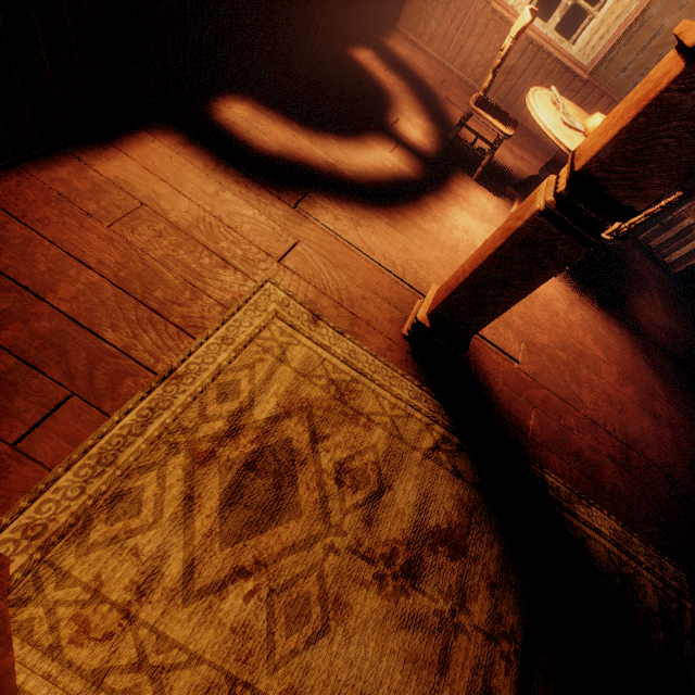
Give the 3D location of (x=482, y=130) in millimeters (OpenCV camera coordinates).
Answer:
(1767, -2832, 4543)

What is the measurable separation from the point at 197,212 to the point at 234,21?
1.53 m

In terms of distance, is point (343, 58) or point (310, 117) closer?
point (310, 117)

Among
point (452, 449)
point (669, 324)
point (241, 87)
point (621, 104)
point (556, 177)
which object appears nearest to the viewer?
point (621, 104)

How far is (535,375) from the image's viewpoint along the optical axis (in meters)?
2.59

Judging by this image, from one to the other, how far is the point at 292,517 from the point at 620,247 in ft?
17.1

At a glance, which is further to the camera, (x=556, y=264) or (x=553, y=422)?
(x=553, y=422)

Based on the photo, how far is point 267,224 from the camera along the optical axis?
2266 millimetres

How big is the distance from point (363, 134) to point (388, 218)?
44.0 inches

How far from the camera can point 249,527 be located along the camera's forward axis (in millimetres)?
1396

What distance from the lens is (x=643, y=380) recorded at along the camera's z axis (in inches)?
124

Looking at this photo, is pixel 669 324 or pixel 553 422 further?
pixel 669 324

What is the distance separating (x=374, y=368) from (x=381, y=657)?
127 centimetres

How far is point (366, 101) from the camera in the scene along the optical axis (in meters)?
3.65

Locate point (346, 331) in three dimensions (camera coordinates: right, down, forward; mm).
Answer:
(-3, -95, 2098)

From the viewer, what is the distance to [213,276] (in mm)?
1921

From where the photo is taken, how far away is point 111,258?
1.74 metres

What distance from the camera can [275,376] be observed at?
1.75 metres

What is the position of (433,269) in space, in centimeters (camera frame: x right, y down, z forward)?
(68, -61, 272)

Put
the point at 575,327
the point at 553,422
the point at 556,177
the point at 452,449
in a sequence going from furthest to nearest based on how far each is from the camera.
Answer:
the point at 575,327, the point at 553,422, the point at 452,449, the point at 556,177

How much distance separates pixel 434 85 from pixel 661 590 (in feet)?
18.5

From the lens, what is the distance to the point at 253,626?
4.12ft

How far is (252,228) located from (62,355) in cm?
123
